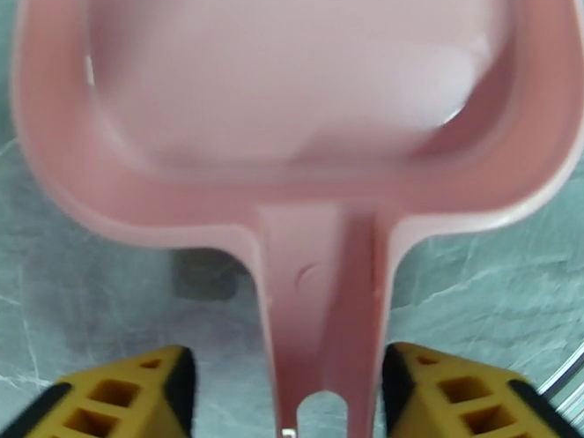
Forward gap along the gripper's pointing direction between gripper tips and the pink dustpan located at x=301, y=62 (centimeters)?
Approximately 3.7cm.

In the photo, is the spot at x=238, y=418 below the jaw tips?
Yes.

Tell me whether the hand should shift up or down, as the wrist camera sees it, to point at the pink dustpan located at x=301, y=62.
The gripper should go up.

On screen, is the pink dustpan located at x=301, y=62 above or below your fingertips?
The pink dustpan located at x=301, y=62 appears above the fingertips in the 2D image.

